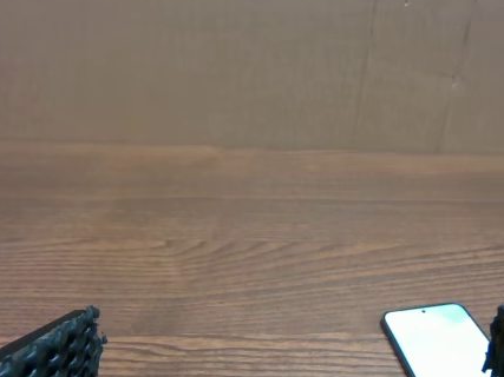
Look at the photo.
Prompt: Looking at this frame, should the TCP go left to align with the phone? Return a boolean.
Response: False

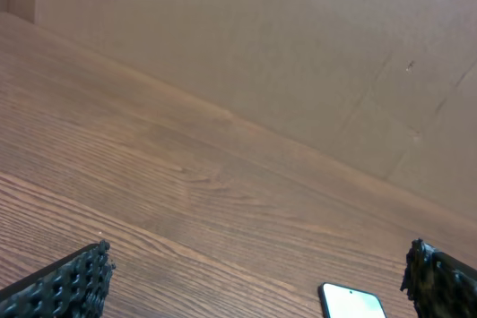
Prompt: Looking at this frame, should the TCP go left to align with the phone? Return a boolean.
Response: False

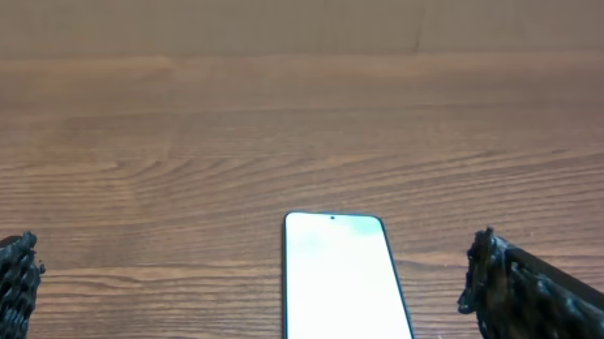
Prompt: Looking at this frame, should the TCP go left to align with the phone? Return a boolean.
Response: False

